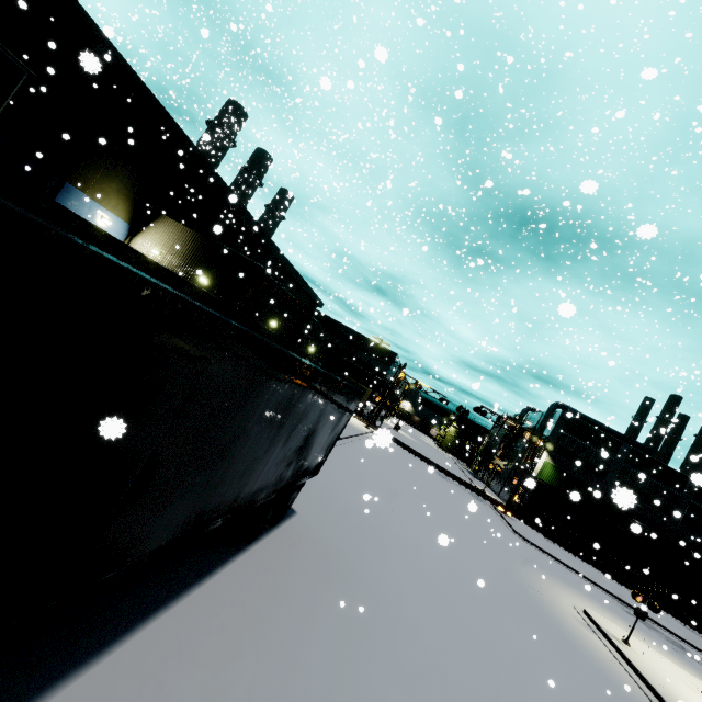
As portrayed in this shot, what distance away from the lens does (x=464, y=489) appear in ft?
131

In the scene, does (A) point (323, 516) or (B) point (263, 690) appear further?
(A) point (323, 516)

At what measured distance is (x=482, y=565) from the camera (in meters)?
15.5

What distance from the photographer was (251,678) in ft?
15.1

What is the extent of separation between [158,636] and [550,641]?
42.8 ft

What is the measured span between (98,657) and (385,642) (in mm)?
5122

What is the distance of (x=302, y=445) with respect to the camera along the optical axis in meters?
7.12

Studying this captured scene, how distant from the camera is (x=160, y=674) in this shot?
4047mm

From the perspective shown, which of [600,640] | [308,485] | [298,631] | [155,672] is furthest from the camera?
[600,640]

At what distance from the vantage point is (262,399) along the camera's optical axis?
438 centimetres

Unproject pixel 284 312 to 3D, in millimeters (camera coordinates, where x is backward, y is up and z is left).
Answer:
(-22562, 2503, 4266)

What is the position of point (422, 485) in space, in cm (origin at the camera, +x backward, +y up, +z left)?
(-2673, -1023, -547)

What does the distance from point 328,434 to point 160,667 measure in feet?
17.2

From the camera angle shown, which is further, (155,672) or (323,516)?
(323,516)

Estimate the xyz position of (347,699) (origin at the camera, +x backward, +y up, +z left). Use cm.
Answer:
(-514, -510, 6)

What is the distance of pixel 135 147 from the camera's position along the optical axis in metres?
17.7

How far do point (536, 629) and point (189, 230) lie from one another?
23194 millimetres

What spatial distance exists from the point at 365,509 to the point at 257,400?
10.3 meters

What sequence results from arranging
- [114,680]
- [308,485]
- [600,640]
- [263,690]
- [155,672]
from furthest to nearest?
[600,640], [308,485], [263,690], [155,672], [114,680]

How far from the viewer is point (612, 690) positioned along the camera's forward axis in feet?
35.2

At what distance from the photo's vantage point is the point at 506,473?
187 feet

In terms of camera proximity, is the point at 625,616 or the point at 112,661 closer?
the point at 112,661

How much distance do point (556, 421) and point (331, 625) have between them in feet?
164
